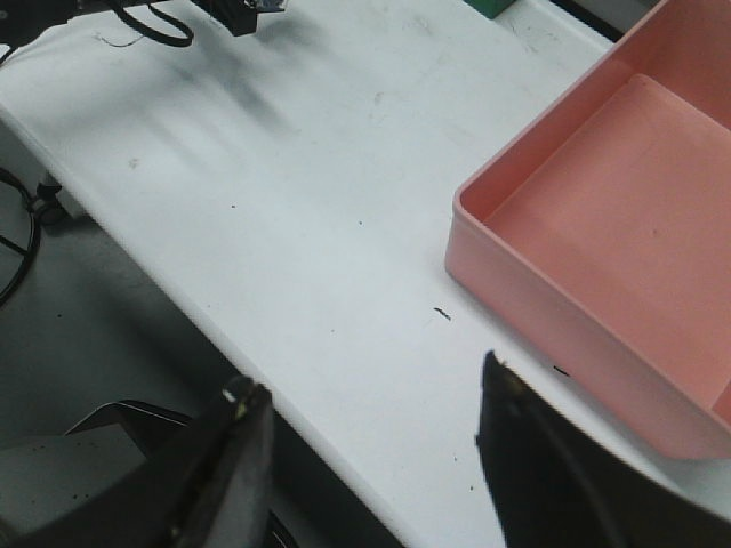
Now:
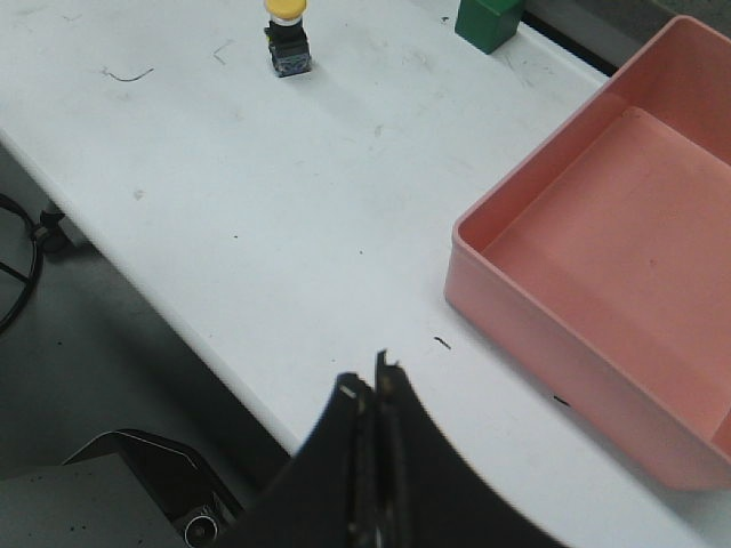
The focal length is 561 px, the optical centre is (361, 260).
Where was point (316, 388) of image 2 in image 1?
[316, 359]
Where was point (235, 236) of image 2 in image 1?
[233, 207]
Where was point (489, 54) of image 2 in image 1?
[492, 19]
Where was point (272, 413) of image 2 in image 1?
[271, 384]
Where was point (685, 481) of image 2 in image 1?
[684, 450]
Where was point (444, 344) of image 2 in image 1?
[444, 315]
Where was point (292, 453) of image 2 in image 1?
[291, 421]
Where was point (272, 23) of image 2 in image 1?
out of view
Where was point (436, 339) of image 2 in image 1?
[436, 310]
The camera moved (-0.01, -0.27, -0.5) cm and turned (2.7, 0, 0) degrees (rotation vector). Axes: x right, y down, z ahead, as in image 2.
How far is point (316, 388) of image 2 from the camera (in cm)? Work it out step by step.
Same point in image 1: (316, 359)
Lens distortion: small
Without the rotation = (316, 359) rotated by (-2.7, 0, 0) degrees = (316, 387)
Parallax in y = 387 - 388 = -1 px, too small to triangulate
Depth by eye ≈ 41.9 cm
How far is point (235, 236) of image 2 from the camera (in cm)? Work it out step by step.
Same point in image 1: (233, 207)
Lens distortion: small
Without the rotation = (233, 207) rotated by (-2.7, 0, 0) degrees = (233, 234)
Parallax in x = 233 - 235 = -2 px, too small to triangulate
Depth by eye ≈ 47.4 cm
